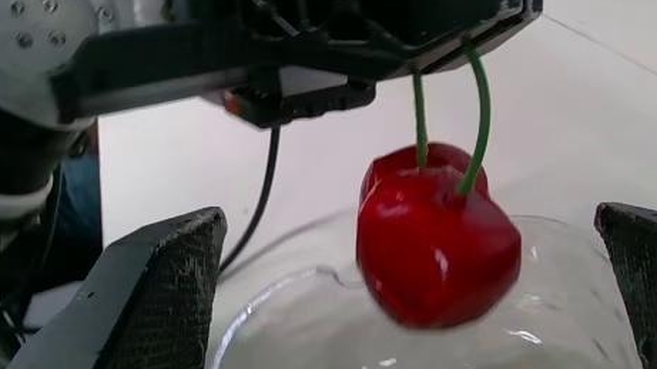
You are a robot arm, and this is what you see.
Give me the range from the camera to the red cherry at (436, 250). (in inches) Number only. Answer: 3.5
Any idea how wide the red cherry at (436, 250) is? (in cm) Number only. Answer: 2.8
